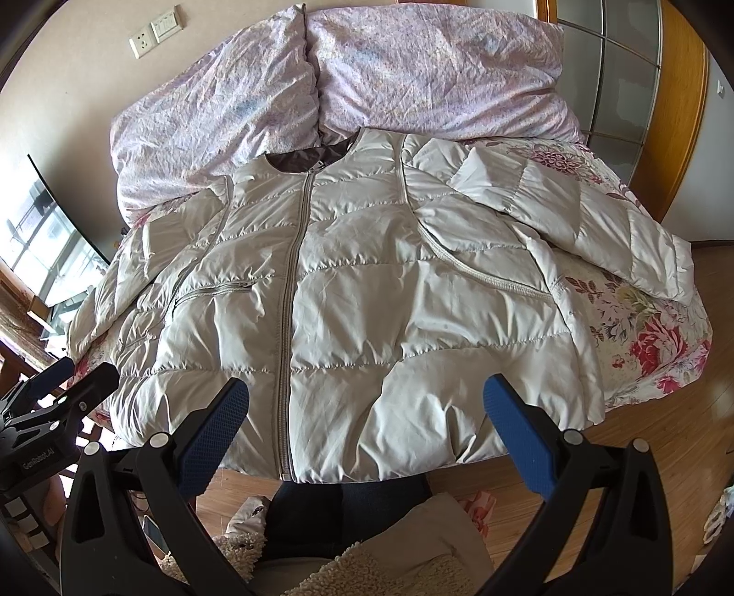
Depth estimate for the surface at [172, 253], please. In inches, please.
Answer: Looking through the camera, the surface at [172, 253] is about 15.5 inches away.
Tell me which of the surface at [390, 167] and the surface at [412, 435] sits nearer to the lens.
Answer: Of the surface at [390, 167] and the surface at [412, 435], the shallower in depth is the surface at [412, 435].
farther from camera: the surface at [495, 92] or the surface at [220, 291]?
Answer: In terms of distance to the camera, between the surface at [495, 92] and the surface at [220, 291] the larger belongs to the surface at [495, 92].
